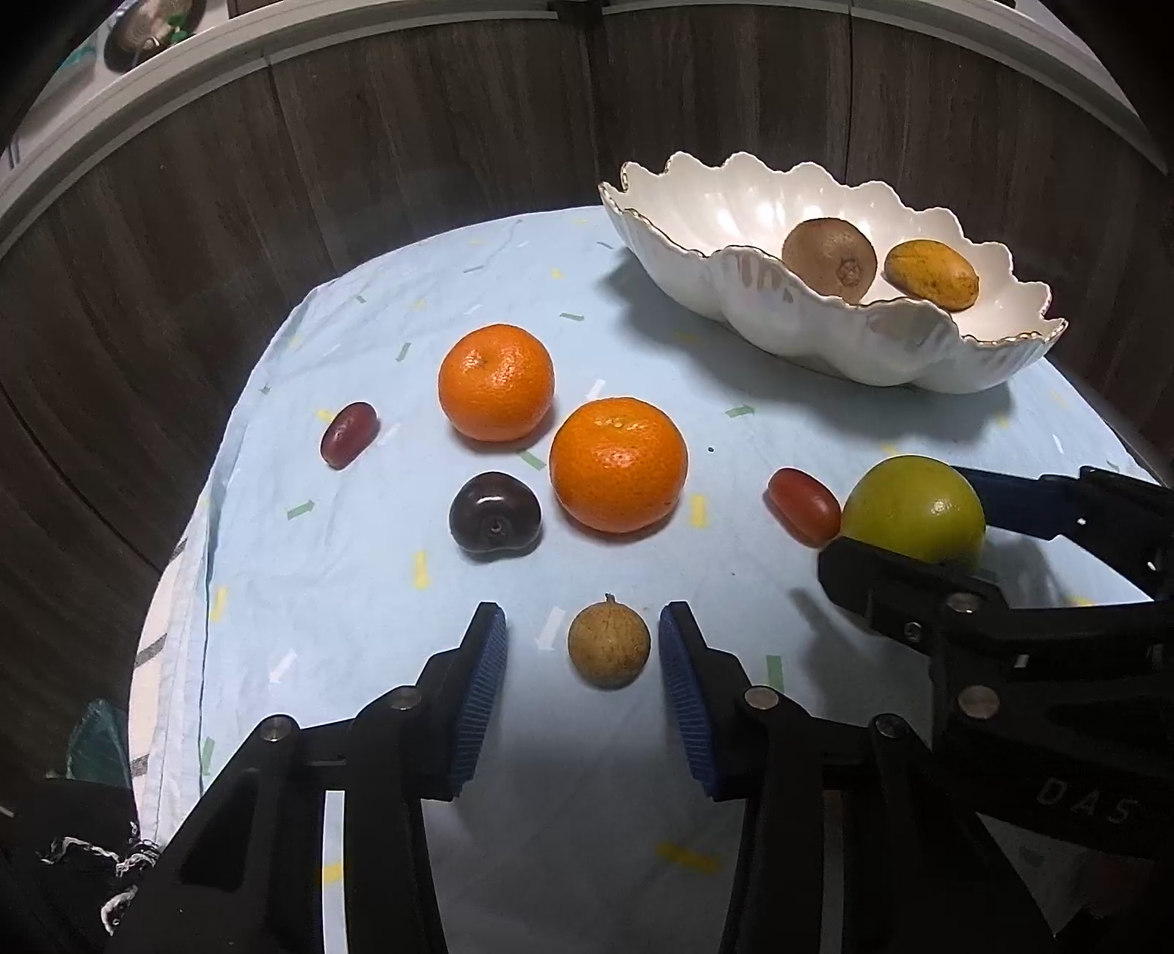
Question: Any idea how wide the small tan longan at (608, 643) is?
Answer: 2.3 centimetres

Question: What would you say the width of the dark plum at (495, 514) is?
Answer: 3.0 centimetres

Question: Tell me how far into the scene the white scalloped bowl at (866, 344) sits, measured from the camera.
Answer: 13.7 centimetres

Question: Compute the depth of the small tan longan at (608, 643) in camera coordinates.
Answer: 10.9 centimetres

